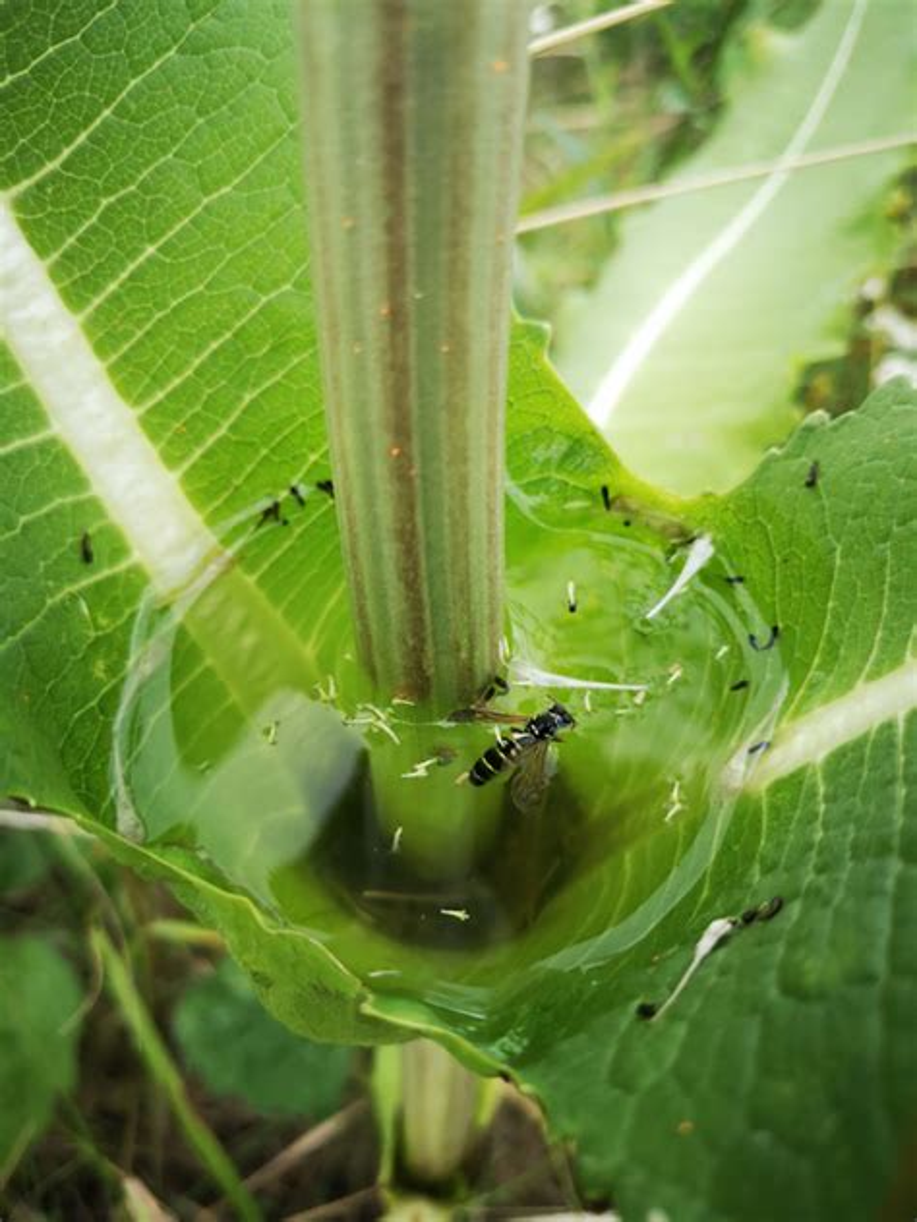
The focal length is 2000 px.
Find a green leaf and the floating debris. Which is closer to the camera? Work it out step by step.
Green leaf: pixel (256, 1050), depth ≈ 25.7 cm
Floating debris: pixel (565, 681), depth ≈ 18.1 cm
Comparison: 18.1 < 25.7
Closer to the camera: floating debris
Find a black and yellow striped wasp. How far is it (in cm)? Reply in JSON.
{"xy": [519, 751], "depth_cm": 17.1}
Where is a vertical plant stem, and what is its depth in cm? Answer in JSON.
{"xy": [436, 1112], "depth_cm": 21.2}
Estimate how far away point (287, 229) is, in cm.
17.7
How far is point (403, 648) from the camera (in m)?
0.156
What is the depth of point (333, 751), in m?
0.185
